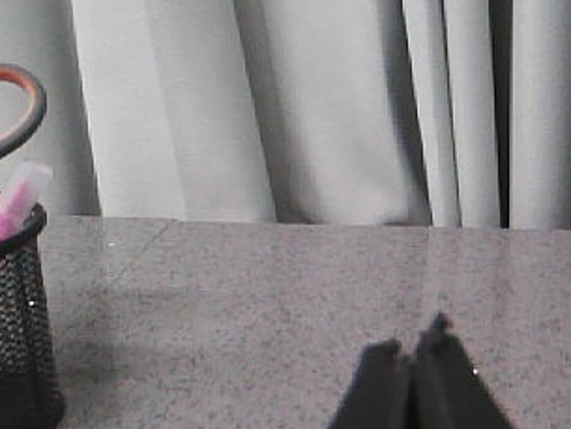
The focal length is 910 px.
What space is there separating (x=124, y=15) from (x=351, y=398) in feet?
1.89

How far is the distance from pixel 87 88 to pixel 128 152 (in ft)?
0.17

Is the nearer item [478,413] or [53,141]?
[478,413]

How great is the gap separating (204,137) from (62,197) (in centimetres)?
13.1

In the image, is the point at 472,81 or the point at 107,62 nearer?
the point at 472,81

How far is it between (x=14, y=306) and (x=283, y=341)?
0.14 meters

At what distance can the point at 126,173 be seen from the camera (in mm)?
692

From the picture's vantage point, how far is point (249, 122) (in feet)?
2.19

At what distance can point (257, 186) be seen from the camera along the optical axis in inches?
26.84

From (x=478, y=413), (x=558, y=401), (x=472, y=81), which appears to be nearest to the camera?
(x=478, y=413)

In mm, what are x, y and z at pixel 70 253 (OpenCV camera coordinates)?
(-140, 25, 639)

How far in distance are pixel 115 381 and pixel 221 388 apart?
0.179 ft

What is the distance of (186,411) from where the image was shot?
1.460 feet

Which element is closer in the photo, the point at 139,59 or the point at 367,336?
the point at 367,336

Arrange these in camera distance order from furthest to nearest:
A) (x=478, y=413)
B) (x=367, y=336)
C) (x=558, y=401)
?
(x=367, y=336)
(x=558, y=401)
(x=478, y=413)

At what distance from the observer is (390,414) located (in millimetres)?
92

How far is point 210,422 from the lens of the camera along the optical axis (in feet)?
1.43

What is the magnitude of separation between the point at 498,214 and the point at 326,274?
15.6cm

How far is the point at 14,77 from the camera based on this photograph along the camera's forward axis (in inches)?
18.76

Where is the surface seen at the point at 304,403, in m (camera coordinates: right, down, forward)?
(0.009, 0.089, 0.442)

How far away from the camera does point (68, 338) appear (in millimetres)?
526

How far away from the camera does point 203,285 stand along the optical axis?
1.894 ft

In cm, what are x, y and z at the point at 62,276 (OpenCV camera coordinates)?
(-13.7, 3.8, 60.7)
